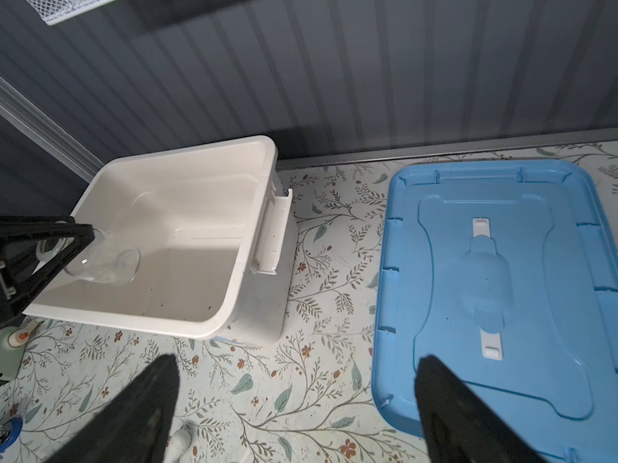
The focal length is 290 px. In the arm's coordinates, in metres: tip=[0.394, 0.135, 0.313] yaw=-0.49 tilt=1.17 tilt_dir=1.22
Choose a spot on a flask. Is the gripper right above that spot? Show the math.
Flask: pixel (107, 262)
Where the gripper would land: (384, 430)
Offset right in the picture ≈ -0.233 m
Offset up in the picture ≈ 0.126 m
Picture right, in the arm's axes = (cos(yaw), sin(yaw)) = (cos(-0.49), sin(-0.49)) = (0.882, -0.471)
Picture up, in the arm's axes = (-sin(yaw), cos(yaw)) = (0.471, 0.882)
Move = offset right · picture right + offset up · picture up = -0.233 · (0.882, -0.471) + 0.126 · (0.471, 0.882) = (-0.146, 0.221) m
New position = tip + move = (0.394, 0.135) + (-0.146, 0.221) = (0.248, 0.356) m
Distance to move = √((-0.146)² + 0.221²) = 0.265 m
Lined up (within 0.02 m)? 0.265 ≥ 0.02, so no
